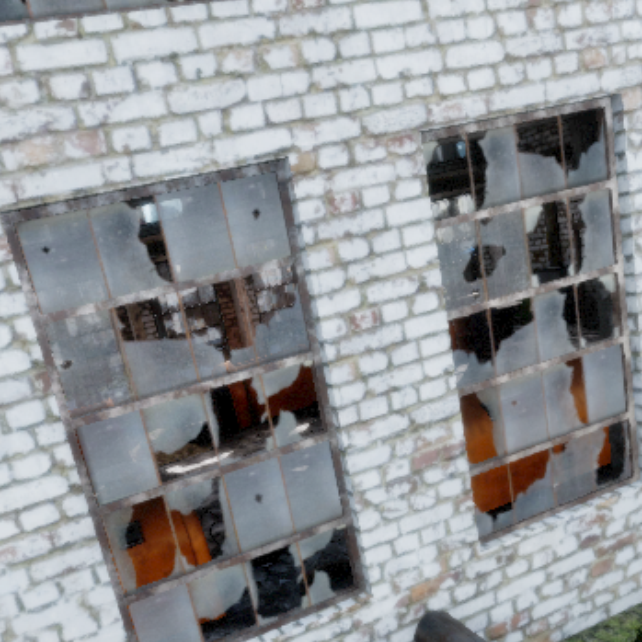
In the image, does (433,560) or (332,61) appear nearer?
(332,61)

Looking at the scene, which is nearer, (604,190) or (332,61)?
(332,61)

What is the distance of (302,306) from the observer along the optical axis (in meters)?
6.66

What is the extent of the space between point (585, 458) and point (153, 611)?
29.2ft

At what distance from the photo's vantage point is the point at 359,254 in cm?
678

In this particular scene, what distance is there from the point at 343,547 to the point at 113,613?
245 inches

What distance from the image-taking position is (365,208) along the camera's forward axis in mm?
6800

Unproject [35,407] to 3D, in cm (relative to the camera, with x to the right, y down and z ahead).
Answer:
(-273, 82, 521)

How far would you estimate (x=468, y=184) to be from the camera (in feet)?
95.8

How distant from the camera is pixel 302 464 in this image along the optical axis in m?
16.3

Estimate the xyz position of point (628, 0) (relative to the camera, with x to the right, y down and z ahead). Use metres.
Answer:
(3.50, -3.67, 8.36)

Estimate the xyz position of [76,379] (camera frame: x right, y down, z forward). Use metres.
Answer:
(-10.18, 2.43, 23.07)

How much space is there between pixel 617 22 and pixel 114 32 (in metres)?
6.00

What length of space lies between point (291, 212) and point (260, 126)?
0.91m

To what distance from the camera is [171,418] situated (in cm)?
2395

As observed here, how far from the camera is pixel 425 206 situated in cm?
715

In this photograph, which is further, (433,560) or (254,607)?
(254,607)

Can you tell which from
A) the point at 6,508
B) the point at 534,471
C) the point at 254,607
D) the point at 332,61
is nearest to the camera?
the point at 6,508

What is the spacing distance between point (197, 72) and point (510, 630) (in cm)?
777

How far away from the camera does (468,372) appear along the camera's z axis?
2286cm

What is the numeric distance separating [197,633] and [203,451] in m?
10.2

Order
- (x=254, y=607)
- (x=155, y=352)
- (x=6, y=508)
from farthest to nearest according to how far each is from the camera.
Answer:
(x=155, y=352)
(x=254, y=607)
(x=6, y=508)

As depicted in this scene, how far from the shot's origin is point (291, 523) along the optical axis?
37.4 feet
